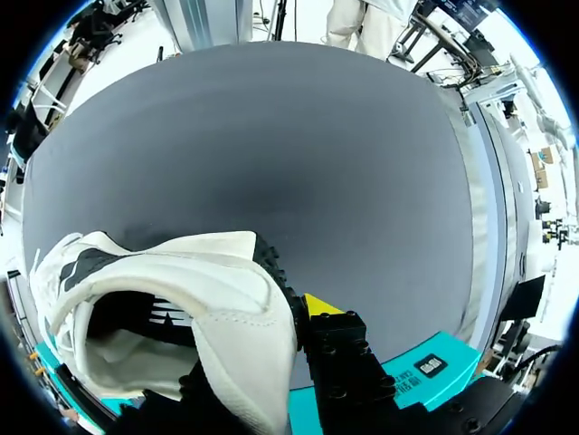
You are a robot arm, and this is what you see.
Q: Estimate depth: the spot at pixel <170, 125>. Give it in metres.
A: approximately 0.229 m
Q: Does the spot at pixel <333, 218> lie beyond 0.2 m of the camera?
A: yes
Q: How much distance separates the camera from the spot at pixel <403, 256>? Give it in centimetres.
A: approximately 26.9 cm
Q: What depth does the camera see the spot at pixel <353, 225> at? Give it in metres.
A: approximately 0.259 m
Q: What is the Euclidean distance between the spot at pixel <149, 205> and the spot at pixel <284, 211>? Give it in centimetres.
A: approximately 19.6 cm
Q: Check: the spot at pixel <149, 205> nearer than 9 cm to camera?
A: no
